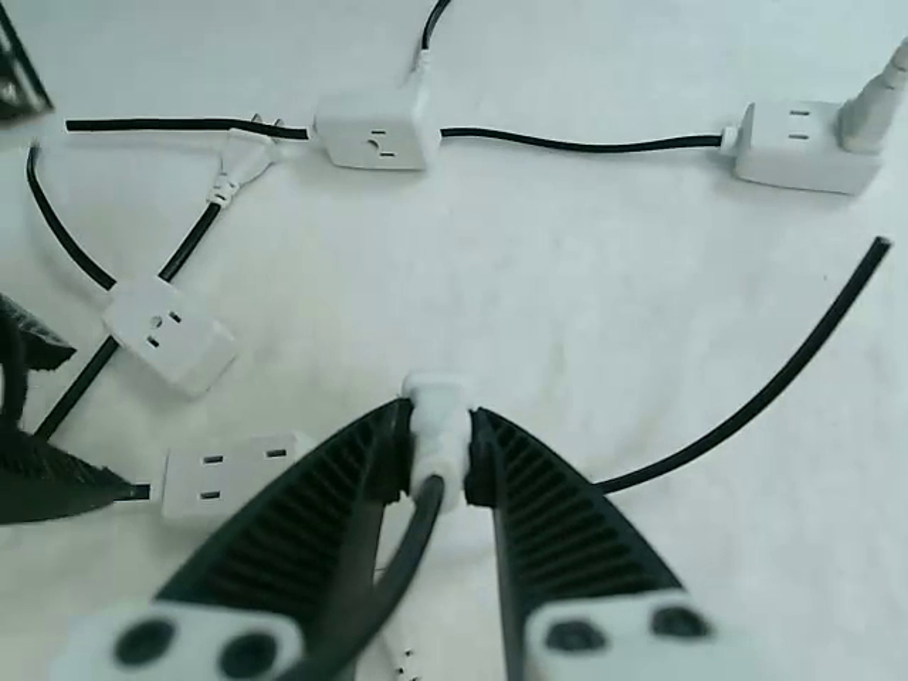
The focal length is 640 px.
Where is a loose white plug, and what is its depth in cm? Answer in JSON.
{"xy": [241, 163], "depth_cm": 29.7}
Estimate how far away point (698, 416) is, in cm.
21.9
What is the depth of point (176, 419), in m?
0.25
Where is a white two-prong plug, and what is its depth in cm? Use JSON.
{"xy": [436, 414], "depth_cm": 12.9}
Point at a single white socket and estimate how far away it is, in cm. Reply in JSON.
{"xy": [376, 142], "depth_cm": 27.2}
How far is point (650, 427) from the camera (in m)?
0.22
